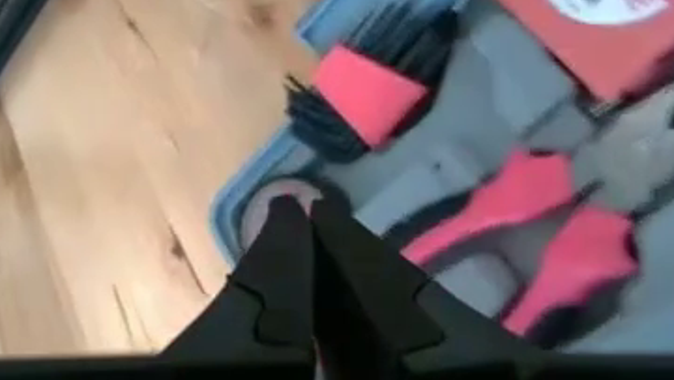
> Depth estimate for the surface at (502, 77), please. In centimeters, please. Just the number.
20
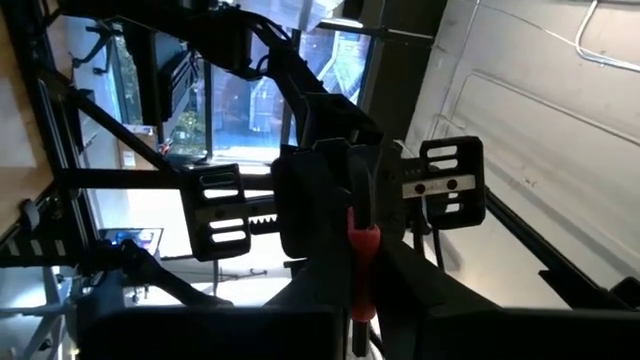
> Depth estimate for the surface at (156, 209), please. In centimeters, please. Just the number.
302
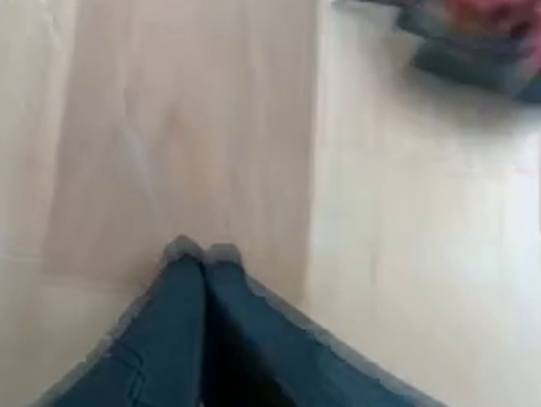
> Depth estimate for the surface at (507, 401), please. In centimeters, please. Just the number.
12
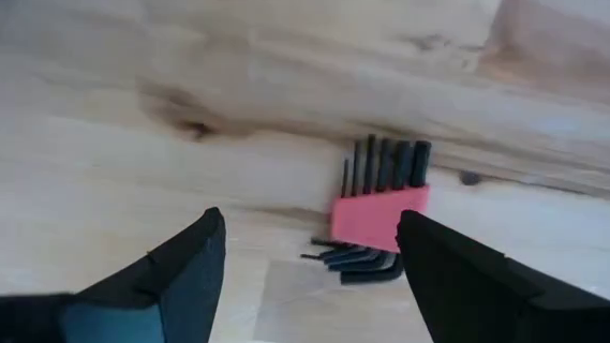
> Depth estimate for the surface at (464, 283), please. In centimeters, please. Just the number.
8
